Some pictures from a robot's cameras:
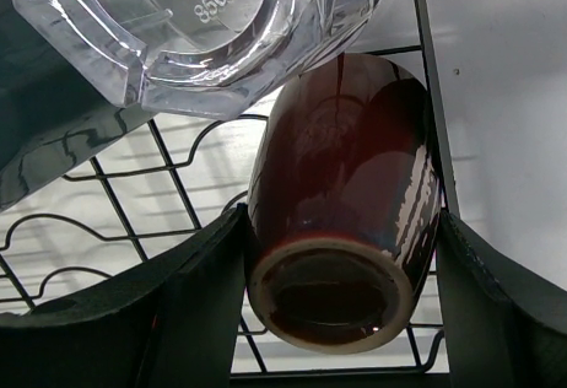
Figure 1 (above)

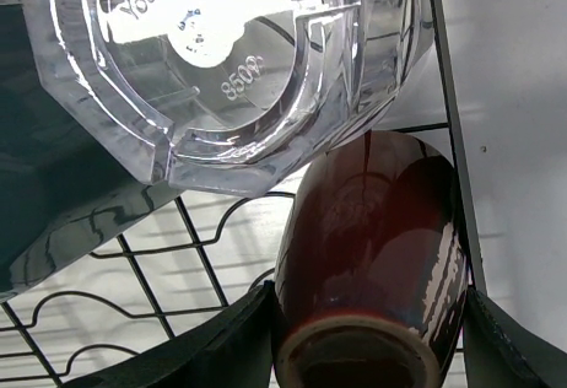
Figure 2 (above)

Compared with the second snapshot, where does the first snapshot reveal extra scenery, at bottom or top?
bottom

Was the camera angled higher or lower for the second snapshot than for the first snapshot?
higher

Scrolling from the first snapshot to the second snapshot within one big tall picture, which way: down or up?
up

